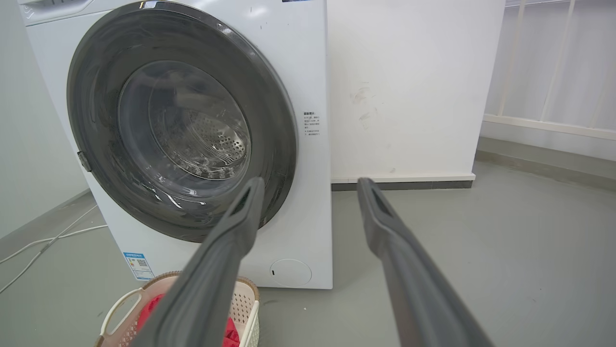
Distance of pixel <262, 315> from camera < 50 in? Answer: yep
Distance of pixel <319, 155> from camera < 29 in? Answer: yep
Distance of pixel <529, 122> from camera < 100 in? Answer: yep
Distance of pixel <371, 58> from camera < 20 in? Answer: nope
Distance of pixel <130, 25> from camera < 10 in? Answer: nope
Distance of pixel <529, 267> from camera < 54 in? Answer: yep
